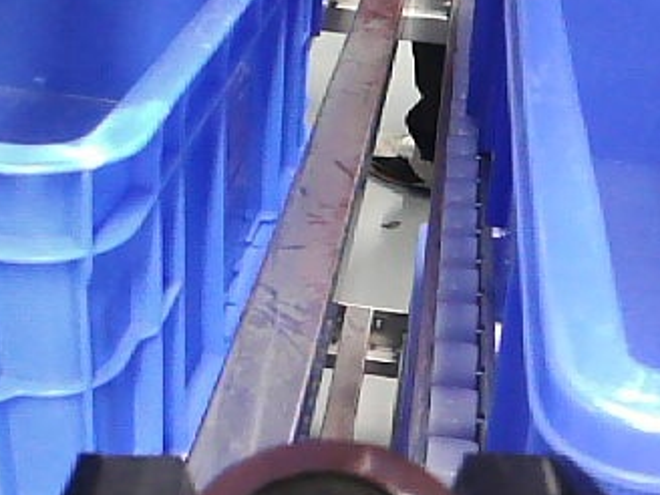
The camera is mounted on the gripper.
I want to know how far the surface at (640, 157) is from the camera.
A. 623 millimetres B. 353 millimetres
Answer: A
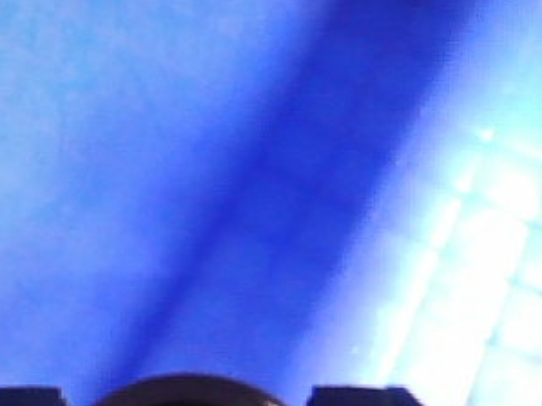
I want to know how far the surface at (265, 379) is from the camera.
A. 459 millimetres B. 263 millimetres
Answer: B
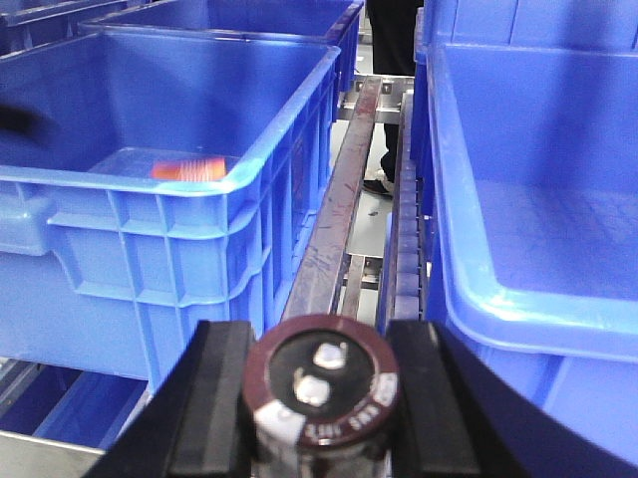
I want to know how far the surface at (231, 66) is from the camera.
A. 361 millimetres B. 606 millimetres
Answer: B
